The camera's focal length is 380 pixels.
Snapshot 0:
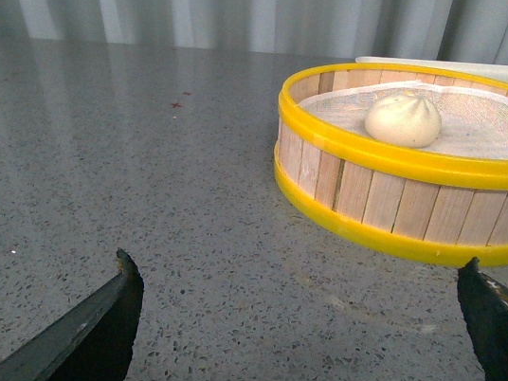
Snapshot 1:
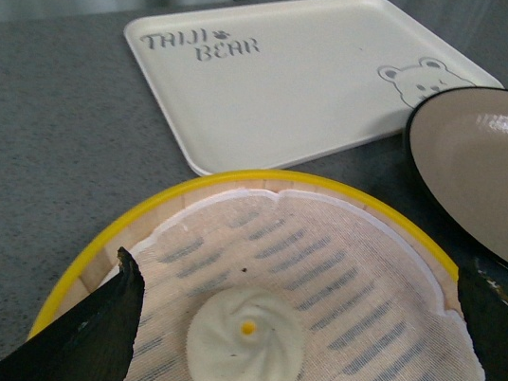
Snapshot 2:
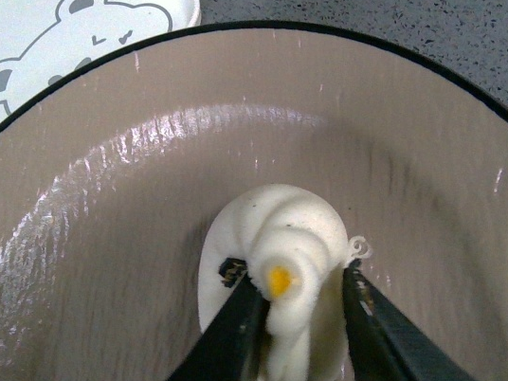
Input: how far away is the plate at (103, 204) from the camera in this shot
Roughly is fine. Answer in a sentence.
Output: The camera is 15 centimeters from the plate at (103, 204).
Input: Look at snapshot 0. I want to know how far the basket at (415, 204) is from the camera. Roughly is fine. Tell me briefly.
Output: 20 centimeters or so.
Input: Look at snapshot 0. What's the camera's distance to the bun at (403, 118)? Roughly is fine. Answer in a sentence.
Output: Its depth is about 29 centimeters.
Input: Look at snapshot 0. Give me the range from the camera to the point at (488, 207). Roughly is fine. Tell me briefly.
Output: Somewhere near 20 centimeters.
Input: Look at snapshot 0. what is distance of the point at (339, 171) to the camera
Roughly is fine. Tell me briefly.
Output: Estimated at 22 centimeters.
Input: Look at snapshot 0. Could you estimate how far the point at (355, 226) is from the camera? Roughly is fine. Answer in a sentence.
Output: I'd estimate 23 centimeters.
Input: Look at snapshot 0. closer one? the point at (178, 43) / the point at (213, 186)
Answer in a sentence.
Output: The nearer one is the point at (213, 186).
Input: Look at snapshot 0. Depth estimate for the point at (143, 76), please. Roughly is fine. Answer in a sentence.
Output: The depth is 55 centimeters.
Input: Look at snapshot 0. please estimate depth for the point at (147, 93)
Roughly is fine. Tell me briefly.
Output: Maybe 48 centimeters.
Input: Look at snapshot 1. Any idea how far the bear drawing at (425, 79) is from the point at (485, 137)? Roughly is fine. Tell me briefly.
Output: Best guess: 13 centimeters.
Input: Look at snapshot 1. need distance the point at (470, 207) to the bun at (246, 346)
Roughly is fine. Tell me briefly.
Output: Just about 21 centimeters.
